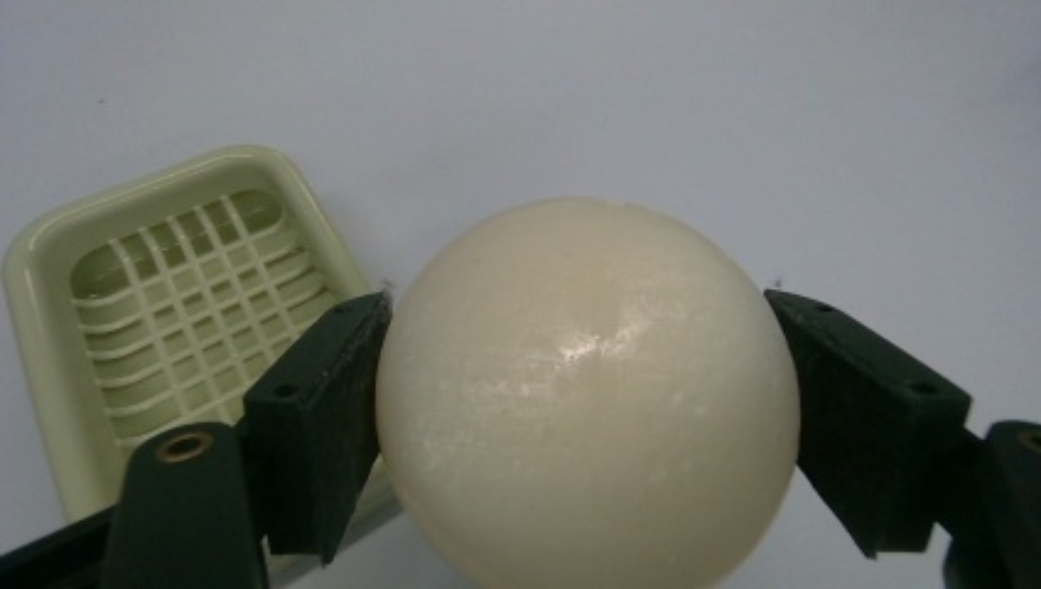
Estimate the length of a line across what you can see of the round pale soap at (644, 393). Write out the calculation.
Actual span ≈ 6.1 cm
Opposite edges: (379, 393), (796, 393)
Span in pixels = 796 - 379 = 417 px
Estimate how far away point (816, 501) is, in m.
0.166
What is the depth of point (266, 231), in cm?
17.9
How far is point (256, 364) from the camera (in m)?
0.157
